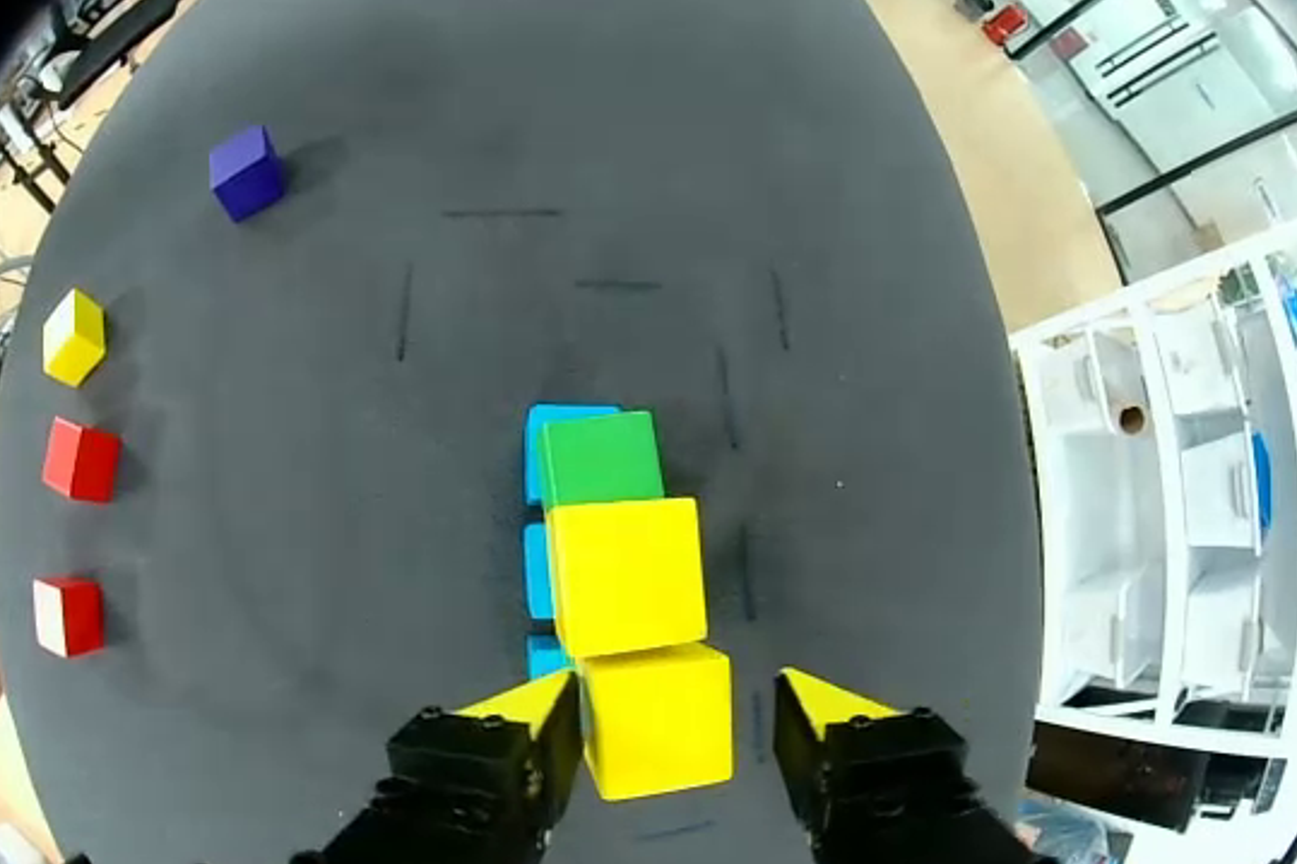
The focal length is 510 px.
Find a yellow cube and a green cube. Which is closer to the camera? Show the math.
Yellow cube: pixel (658, 703), depth: about 9.8 cm
Green cube: pixel (597, 460), depth: about 12.9 cm
Comparison: 9.8 < 12.9
Closer: yellow cube
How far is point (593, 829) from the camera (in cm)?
17.0
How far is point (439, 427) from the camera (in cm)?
16.8
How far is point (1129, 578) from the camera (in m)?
1.012
